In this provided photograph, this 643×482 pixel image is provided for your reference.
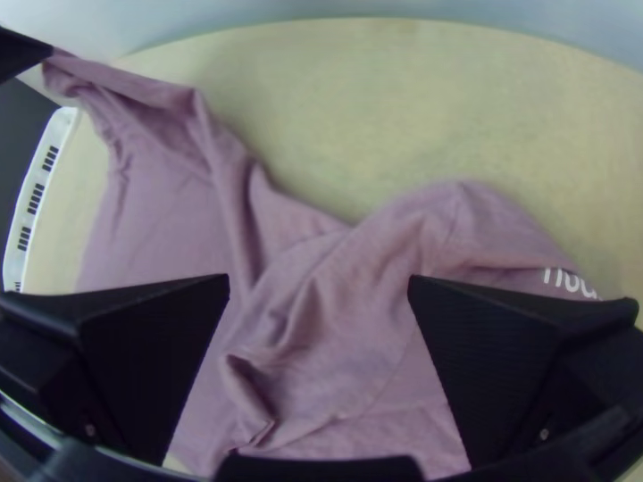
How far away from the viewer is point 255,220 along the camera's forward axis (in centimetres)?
21.7

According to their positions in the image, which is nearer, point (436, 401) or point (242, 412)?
point (436, 401)

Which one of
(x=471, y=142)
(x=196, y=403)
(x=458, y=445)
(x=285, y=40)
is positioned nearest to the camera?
(x=458, y=445)

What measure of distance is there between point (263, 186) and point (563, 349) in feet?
0.67

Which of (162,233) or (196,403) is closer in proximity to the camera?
(196,403)

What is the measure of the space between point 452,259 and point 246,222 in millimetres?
143

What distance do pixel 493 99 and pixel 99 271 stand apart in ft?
1.40

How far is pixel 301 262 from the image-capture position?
19.2cm

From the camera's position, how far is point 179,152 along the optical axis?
0.26 m

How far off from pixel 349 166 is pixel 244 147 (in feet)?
0.28

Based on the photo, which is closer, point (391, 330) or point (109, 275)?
point (391, 330)

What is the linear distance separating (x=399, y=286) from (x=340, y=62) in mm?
189

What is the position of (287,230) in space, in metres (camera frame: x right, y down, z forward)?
(-0.023, -0.007, 0.205)

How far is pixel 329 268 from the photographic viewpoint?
0.18 meters

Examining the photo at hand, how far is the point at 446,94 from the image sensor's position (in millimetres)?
190

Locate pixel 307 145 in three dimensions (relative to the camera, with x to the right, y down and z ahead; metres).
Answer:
(-0.010, -0.072, 0.222)

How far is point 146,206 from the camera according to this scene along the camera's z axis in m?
0.28

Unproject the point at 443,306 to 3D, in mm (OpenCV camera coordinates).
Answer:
(35, 19, 82)

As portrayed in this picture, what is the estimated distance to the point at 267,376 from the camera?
194 millimetres

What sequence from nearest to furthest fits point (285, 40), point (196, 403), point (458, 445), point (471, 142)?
point (458, 445), point (471, 142), point (196, 403), point (285, 40)

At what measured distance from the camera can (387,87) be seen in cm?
20.8

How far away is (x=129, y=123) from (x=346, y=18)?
241mm

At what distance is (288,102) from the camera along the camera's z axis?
238 mm
